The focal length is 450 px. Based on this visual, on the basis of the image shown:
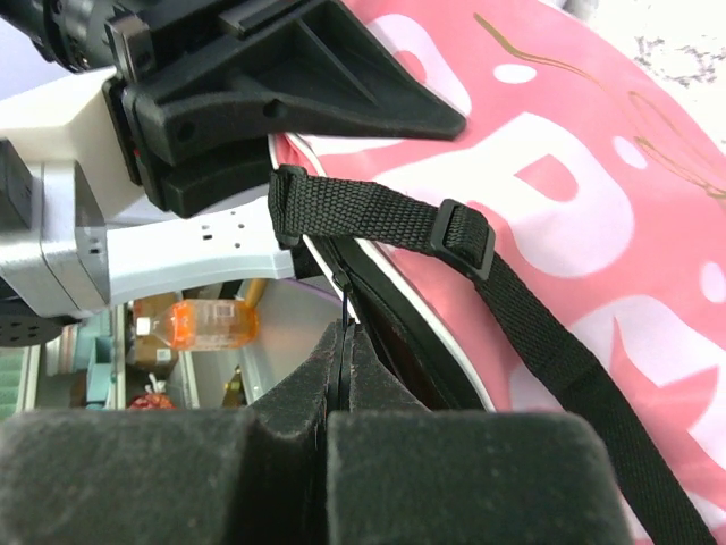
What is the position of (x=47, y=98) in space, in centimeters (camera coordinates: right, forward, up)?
(-10.0, 13.8, 5.5)

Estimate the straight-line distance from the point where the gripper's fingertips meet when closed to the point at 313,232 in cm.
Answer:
3.7

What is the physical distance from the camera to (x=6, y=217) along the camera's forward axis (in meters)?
0.12

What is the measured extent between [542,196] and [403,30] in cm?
10.6

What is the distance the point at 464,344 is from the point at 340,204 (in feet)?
0.20

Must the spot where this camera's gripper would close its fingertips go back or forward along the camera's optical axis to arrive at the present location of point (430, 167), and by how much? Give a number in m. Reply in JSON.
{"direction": "forward", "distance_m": 0.026}

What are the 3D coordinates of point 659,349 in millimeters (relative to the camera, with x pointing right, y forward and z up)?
(105, 157, -26)

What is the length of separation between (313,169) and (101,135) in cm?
7.4

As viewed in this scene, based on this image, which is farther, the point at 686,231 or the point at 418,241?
the point at 686,231

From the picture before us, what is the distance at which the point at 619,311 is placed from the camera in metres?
0.16

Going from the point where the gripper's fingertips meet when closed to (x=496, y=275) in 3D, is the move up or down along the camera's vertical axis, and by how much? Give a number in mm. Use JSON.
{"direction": "up", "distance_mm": 19}

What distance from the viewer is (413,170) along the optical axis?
17.2cm

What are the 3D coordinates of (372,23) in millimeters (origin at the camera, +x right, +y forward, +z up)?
(3, 207, 117)

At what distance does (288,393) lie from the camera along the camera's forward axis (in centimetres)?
8.8

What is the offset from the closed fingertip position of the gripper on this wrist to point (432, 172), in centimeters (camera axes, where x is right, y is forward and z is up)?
(3.2, 2.4, 5.9)

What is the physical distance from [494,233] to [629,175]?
0.257 ft

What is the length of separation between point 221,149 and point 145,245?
0.24 metres

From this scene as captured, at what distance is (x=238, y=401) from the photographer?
208.3cm

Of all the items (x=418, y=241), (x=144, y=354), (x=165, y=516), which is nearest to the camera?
(x=165, y=516)

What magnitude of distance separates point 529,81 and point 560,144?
0.130ft

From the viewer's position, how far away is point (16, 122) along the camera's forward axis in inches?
5.26

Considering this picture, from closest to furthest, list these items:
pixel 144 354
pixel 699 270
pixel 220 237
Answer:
pixel 699 270 → pixel 220 237 → pixel 144 354

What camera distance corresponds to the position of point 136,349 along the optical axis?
2.07 meters

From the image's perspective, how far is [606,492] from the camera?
3.0 cm

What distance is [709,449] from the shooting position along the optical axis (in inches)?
5.76

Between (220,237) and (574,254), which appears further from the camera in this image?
(220,237)

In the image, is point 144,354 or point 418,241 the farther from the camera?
point 144,354
